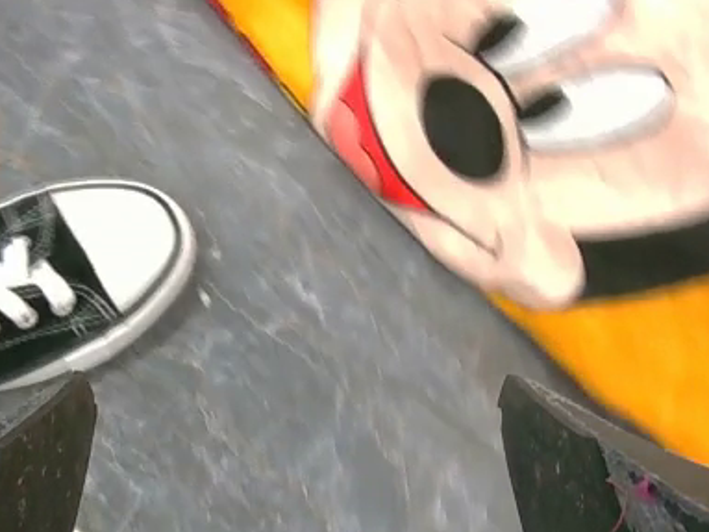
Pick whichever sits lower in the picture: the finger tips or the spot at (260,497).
The spot at (260,497).
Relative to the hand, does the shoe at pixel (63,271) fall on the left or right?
Left.
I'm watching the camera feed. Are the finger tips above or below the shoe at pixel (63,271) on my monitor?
Below.
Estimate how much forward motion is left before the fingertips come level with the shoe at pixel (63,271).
14.2 cm.
